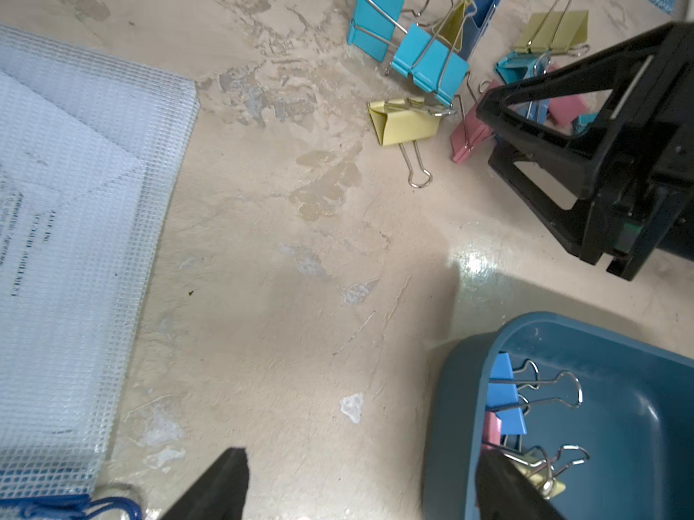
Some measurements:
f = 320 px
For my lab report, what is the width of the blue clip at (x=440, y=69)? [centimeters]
3.3 cm.
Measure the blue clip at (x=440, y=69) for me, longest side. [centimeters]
4.8 cm.
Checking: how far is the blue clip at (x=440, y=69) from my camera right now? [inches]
8.7 in.
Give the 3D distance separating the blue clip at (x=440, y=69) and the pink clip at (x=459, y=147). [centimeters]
5.7 cm.
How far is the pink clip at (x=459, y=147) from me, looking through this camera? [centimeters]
25.8 cm.
